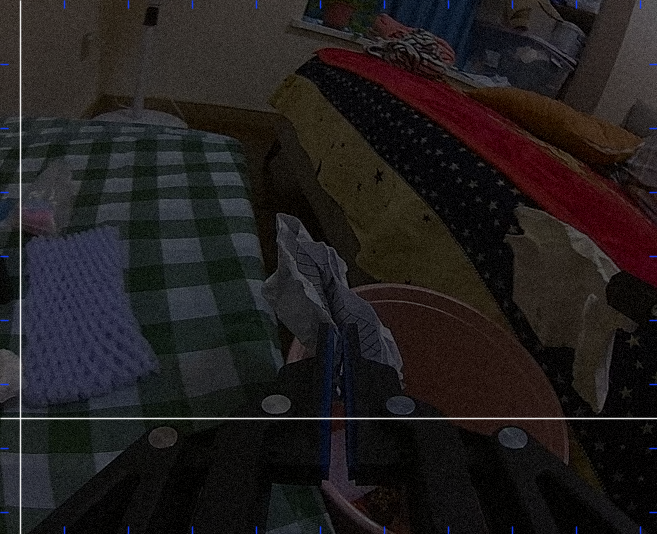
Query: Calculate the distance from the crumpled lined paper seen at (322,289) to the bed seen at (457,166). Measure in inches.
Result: 13.1 inches.
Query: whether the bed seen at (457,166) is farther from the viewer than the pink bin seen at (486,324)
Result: Yes.
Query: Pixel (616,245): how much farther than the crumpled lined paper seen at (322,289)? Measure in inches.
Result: 4.9 inches.
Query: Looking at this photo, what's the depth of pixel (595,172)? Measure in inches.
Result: 27.0 inches.
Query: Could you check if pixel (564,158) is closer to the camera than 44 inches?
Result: Yes.
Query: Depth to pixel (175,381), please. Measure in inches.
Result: 7.4 inches.
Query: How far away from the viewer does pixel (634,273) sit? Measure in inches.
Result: 9.2 inches.
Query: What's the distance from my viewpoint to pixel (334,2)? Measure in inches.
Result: 54.5 inches.
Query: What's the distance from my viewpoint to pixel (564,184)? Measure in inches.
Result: 13.6 inches.
